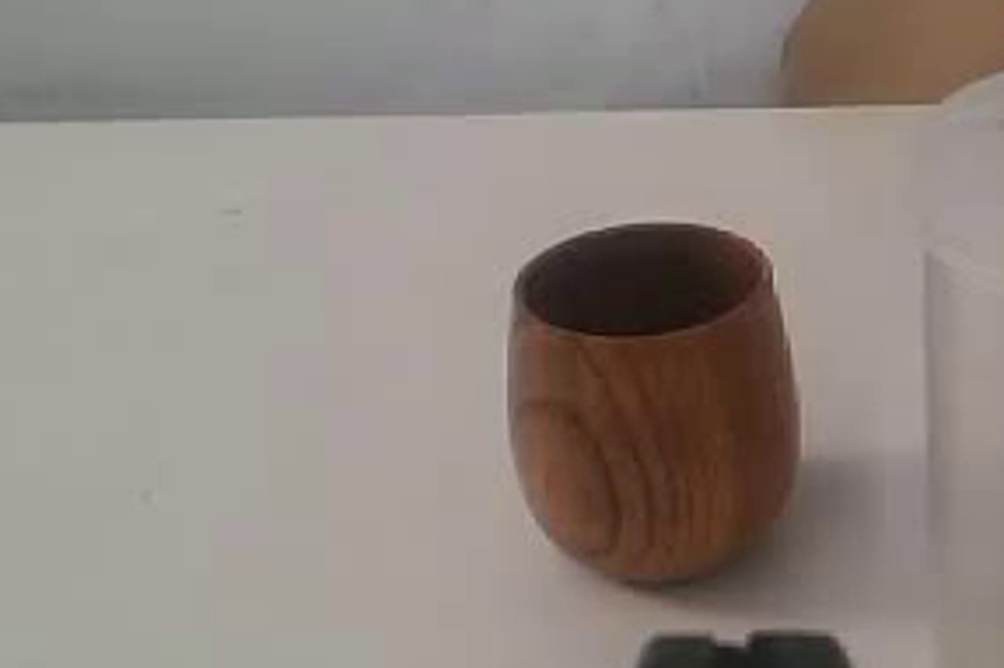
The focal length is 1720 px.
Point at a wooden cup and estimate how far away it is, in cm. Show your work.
Position in the image: (655, 407)
Edge pixels: (654, 225), (654, 585)
Size in the image = 585 - 225 = 360 px
Real size ~ 9.2 cm
Depth = focal length * real size / size in the image = 1720 * 9.2 / 360 = 44.0 cm
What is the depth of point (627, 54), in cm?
73.7
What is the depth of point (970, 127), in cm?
34.6
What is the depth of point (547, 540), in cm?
46.2
